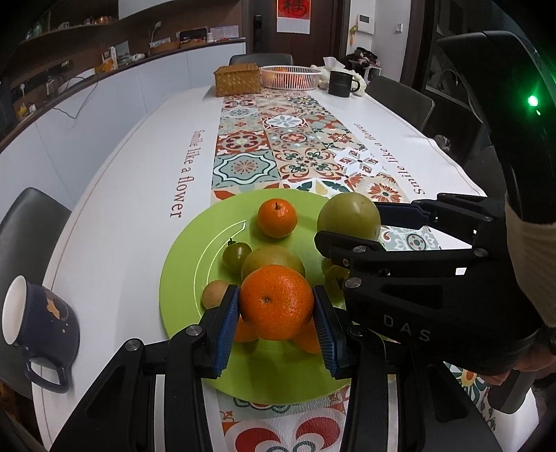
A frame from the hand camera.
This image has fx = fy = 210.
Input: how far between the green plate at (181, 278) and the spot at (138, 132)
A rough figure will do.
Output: 53 centimeters
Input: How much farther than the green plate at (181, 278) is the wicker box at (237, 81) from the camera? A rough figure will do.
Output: 39 centimeters
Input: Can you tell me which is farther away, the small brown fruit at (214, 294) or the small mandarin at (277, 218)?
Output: the small mandarin
